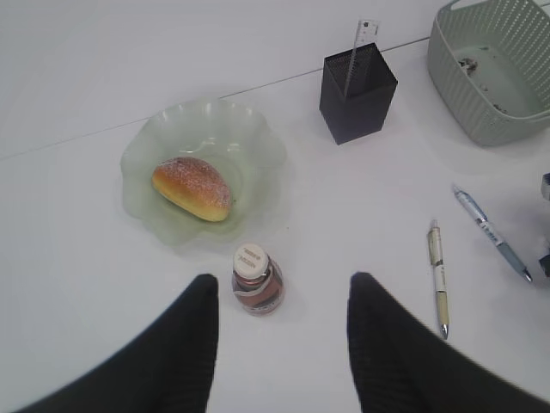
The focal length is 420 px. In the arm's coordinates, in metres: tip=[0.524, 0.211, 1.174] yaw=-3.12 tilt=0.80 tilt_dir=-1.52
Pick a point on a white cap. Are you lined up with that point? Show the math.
White cap: at (251, 260)
Where the gripper would land if it went straight down: (288, 368)
Offset right in the image: about -0.032 m
Offset up in the image: about 0.084 m
Image right, in the arm's axes = (cos(yaw), sin(yaw)) = (cos(-3.12), sin(-3.12)) = (-1.000, -0.022)
Image up, in the arm's axes = (-sin(yaw), cos(yaw)) = (0.022, -1.000)
Move = offset right * image right + offset up * image up = -0.032 * (-1.000, -0.022) + 0.084 * (0.022, -1.000) = (0.034, -0.083) m
Target = tip + move = (0.524, 0.211) + (0.034, -0.083) = (0.558, 0.128) m
Distance to move = sqrt(0.034^2 + (-0.083)^2) = 0.090 m
Lined up (within 0.02 m)? 0.090 >= 0.02, so no
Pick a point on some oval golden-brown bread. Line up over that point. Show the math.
Oval golden-brown bread: at (190, 182)
Where the gripper would land if it went straight down: (288, 368)
Offset right in the image: about -0.121 m
Offset up in the image: about 0.213 m
Image right, in the arm's axes = (cos(yaw), sin(yaw)) = (cos(-3.12), sin(-3.12)) = (-1.000, -0.022)
Image up, in the arm's axes = (-sin(yaw), cos(yaw)) = (0.022, -1.000)
Move = offset right * image right + offset up * image up = -0.121 * (-1.000, -0.022) + 0.213 * (0.022, -1.000) = (0.126, -0.210) m
Target = tip + move = (0.524, 0.211) + (0.126, -0.210) = (0.650, 0.001) m
Distance to move = sqrt(0.126^2 + (-0.210)^2) = 0.245 m
Lined up already (within 0.02 m)? 0.245 >= 0.02, so no
